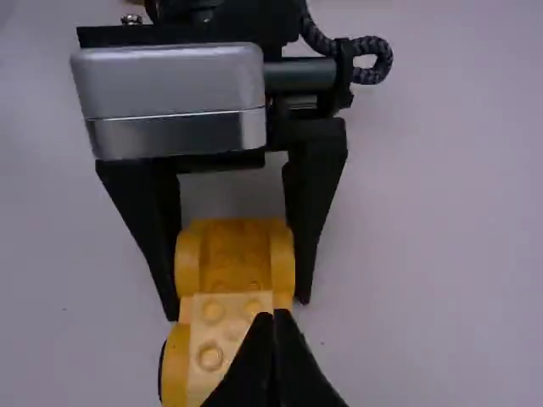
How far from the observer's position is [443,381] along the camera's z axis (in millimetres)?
154

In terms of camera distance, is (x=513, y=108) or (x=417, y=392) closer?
(x=417, y=392)

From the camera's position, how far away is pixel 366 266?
185mm

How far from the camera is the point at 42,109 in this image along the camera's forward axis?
25.7cm

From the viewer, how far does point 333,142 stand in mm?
135

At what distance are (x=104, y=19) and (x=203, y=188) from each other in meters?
0.242

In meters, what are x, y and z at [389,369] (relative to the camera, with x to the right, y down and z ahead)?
(0.056, 0.077, 0.157)

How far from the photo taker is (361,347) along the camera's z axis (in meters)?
0.162

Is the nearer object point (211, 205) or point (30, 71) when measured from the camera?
point (211, 205)

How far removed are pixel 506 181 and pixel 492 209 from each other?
0.093ft

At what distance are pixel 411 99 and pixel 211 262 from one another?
0.679ft

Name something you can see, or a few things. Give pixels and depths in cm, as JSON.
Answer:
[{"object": "pale yellow block", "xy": [213, 340], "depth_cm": 13.3}]

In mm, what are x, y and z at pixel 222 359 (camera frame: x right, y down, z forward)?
(-19, 59, 129)

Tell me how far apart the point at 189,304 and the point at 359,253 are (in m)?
0.098

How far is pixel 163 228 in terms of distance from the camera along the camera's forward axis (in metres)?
0.141

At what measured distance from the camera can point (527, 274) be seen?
18.3 centimetres

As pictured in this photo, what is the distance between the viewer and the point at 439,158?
0.229 meters

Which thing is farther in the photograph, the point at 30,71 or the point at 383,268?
the point at 30,71
